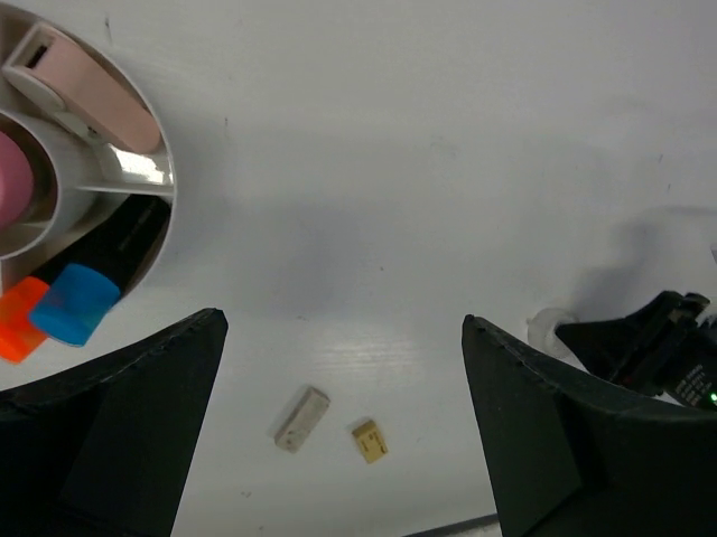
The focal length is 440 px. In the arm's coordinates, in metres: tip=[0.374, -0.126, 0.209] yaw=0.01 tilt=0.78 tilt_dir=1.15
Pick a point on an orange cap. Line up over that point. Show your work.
Orange cap: at (20, 338)
Spot straight below the gripper: (253, 249)
Error right in the picture ≈ -0.117 m
Error up in the picture ≈ -0.020 m
Picture right, in the arm's axes = (cos(yaw), sin(yaw)) = (cos(0.01), sin(0.01)) = (1.000, 0.010)
Picture up, in the arm's axes = (-sin(yaw), cos(yaw)) = (-0.010, 1.000)
Move = error right × picture right + error up × picture up = -0.117 × (1.000, 0.010) + (-0.020) × (-0.010, 1.000) = (-0.117, -0.021) m
Goal = tip + move = (0.374, -0.126) + (-0.117, -0.021) = (0.257, -0.147) m
Length of the move = √((-0.117)² + (-0.021)²) = 0.119 m
Lined up before moving (within 0.02 m)? 0.119 ≥ 0.02, so no
